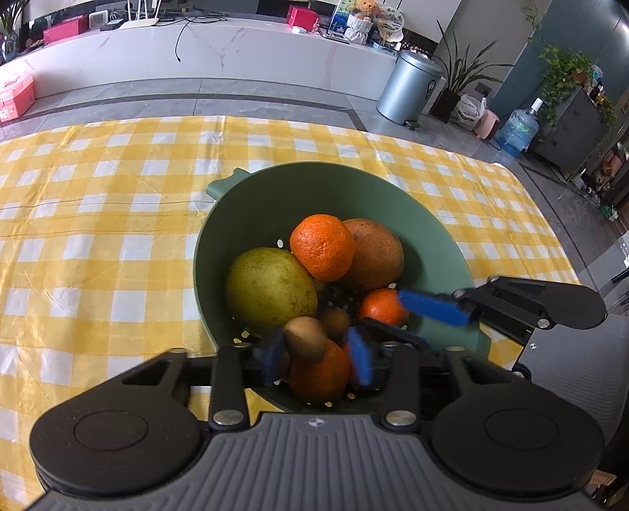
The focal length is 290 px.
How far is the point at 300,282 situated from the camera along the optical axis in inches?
7.30

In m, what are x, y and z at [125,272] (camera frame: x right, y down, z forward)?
(-0.159, 0.008, 0.209)

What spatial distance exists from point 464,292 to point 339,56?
5.072ft

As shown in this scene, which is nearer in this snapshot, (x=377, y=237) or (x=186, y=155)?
(x=377, y=237)

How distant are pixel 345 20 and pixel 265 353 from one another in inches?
70.33

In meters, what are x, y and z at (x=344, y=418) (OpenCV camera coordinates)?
(0.007, 0.036, 0.061)

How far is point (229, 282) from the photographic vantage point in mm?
181

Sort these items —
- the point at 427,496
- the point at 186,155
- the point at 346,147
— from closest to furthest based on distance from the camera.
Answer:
the point at 427,496 → the point at 186,155 → the point at 346,147

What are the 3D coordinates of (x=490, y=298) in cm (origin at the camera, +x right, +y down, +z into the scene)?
(10.5, 2.1, 15.2)

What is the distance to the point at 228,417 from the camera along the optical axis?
0.060 m

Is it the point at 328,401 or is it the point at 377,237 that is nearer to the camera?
the point at 328,401

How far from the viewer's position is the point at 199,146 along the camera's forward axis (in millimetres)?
314

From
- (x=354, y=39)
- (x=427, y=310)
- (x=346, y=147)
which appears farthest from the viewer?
(x=354, y=39)

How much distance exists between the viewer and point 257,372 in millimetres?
97

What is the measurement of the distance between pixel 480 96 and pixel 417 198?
7.136 feet

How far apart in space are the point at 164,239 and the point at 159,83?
4.491ft

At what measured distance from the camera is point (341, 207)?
25.1 centimetres

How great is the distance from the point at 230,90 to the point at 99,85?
742 mm

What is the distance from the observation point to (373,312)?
0.219 m

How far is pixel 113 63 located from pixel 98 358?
1547 mm

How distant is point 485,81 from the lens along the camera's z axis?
1.704 meters

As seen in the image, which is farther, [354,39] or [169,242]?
[354,39]

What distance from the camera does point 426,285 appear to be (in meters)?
0.240
